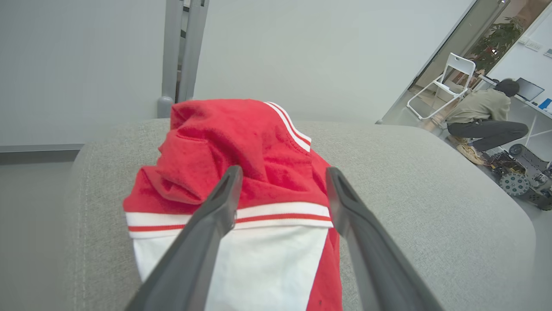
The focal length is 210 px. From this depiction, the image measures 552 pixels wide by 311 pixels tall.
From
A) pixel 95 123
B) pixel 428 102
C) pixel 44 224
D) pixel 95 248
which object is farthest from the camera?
pixel 428 102

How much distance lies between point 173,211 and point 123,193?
0.117 meters

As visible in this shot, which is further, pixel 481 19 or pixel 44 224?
pixel 481 19

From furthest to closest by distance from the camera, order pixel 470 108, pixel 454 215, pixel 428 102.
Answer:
1. pixel 428 102
2. pixel 470 108
3. pixel 454 215

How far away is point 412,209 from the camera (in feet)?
1.132

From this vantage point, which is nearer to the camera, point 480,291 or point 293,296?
point 293,296

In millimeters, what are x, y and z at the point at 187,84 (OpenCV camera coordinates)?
(-240, -189, 569)

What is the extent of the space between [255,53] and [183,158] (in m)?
0.527

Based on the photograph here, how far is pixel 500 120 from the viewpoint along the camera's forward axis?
1.985 meters

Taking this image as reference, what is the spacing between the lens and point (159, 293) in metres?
0.053

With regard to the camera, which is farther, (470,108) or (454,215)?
(470,108)

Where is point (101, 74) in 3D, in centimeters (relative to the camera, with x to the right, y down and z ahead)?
(-39.2, -17.9, 46.2)

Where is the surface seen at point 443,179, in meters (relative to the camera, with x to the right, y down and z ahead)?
(0.393, 0.059, 0.488)

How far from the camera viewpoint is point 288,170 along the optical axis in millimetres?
181

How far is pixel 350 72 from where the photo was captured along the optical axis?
0.788 meters

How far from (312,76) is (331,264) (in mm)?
673

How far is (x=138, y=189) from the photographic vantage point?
0.147 meters

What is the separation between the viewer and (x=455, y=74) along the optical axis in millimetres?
2482

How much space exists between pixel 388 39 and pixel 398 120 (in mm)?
1664

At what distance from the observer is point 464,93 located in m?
2.260

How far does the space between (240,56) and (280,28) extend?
0.427ft

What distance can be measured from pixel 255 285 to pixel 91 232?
172 mm

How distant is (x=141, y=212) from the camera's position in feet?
0.458
